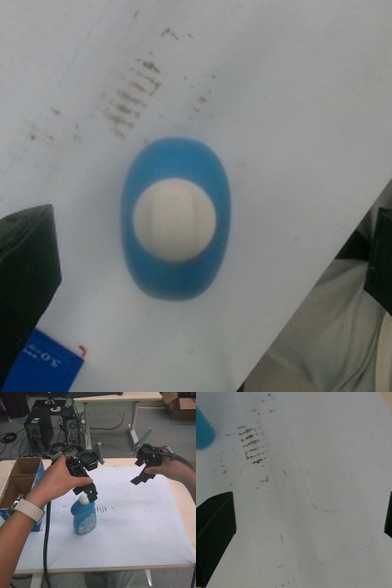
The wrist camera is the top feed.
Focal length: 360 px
width across the white cap @ (174,219) - 3.1 centimeters
